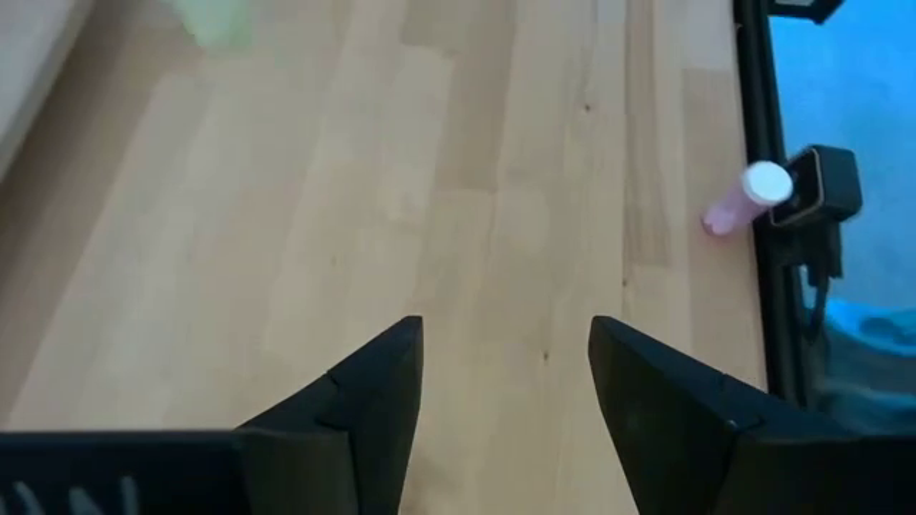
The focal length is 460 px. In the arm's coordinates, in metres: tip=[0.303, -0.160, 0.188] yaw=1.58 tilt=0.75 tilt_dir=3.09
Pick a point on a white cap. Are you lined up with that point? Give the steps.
White cap: at (765, 179)
Spot straight below the gripper: (461, 415)
Offset right in the picture ~ 0.181 m
Offset up in the picture ~ 0.130 m
Picture right, in the arm's axes = (cos(yaw), sin(yaw)) = (cos(1.58), sin(1.58)) = (-0.009, 1.000)
Picture up, in the arm's axes = (-sin(yaw), cos(yaw)) = (-1.000, -0.009)
Move = offset right * picture right + offset up * picture up = 0.181 * (-0.009, 1.000) + 0.130 * (-1.000, -0.009) = (-0.132, 0.180) m
Goal = tip + move = (0.303, -0.160) + (-0.132, 0.180) = (0.171, 0.020) m
Distance to move = sqrt((-0.132)**2 + 0.180**2) = 0.223 m
Lined up (within 0.02 m)? 0.223 >= 0.02, so no
